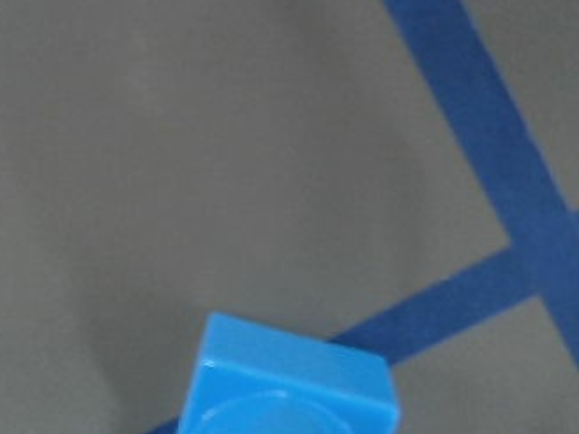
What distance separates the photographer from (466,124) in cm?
13.3

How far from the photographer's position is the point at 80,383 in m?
0.145

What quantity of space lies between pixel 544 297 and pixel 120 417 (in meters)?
0.077

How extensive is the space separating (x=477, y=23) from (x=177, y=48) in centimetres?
4.6

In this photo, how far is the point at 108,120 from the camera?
13.1 cm

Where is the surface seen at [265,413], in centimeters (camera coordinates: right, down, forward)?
(-0.4, 3.0, 12.5)

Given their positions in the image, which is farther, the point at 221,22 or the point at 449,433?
the point at 449,433

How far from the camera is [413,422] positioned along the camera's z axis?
0.487ft

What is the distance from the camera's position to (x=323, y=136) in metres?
0.133

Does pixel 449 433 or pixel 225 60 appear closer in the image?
pixel 225 60

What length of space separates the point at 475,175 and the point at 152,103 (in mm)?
53

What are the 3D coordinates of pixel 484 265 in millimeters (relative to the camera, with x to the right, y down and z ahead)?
(32, 8, 139)

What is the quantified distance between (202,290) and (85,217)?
23 millimetres

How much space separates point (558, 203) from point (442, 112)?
0.025 meters

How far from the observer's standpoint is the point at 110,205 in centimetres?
13.5

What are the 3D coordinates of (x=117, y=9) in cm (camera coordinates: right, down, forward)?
(-2.7, -3.2, 12.6)

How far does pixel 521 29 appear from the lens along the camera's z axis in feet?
0.422

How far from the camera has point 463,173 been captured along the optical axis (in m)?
0.135

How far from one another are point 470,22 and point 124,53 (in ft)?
0.175

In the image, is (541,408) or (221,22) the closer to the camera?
(221,22)

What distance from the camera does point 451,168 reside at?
13.5 centimetres
